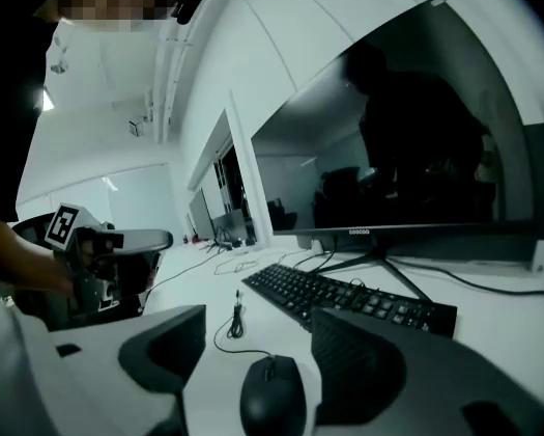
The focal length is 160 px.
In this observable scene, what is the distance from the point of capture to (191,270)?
2.299ft

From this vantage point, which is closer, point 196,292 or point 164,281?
point 196,292

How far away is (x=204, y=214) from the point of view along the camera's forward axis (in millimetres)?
1093

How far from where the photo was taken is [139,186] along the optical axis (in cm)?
219.7

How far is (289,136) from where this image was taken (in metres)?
0.398

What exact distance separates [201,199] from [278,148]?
0.799m

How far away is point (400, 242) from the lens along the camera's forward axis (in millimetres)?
310

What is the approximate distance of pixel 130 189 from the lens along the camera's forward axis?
6.869ft

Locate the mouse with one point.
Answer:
(273,405)

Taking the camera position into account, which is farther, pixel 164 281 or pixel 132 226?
pixel 132 226

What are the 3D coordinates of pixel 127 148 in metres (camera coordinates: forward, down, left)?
(2.082, -1.310, 2.530)

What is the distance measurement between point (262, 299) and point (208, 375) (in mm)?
198

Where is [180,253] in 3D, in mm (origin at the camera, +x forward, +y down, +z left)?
(1351, 336, 882)

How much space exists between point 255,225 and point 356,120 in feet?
2.701

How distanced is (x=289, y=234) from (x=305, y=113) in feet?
1.099

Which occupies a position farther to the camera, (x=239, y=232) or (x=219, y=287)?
(x=239, y=232)

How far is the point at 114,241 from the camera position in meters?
0.139

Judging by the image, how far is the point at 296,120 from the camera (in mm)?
367
